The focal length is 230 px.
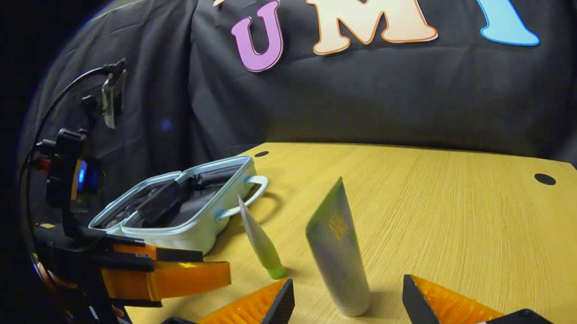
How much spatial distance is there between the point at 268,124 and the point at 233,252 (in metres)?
0.668

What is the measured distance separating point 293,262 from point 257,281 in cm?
6.1

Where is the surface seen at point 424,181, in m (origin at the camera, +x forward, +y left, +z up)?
(0.387, -0.275, -0.041)

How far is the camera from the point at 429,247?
22.7cm

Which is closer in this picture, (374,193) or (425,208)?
(425,208)

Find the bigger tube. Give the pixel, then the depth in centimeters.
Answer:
(339,247), 13.4 centimeters

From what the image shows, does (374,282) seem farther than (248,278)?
No

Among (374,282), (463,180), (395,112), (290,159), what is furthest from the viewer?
(290,159)

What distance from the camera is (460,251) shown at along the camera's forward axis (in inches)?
7.79

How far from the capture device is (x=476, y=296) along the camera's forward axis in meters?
0.127

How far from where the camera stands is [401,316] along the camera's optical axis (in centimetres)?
14.9

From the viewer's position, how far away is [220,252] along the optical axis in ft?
1.125

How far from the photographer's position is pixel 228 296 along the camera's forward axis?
0.795 feet

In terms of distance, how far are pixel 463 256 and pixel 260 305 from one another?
25.5 cm

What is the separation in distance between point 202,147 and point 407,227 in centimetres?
121.7

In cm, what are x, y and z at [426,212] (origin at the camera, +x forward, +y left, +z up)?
(29.6, -22.0, -9.1)

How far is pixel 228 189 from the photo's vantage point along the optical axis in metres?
0.424

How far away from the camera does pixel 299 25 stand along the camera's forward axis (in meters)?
0.653
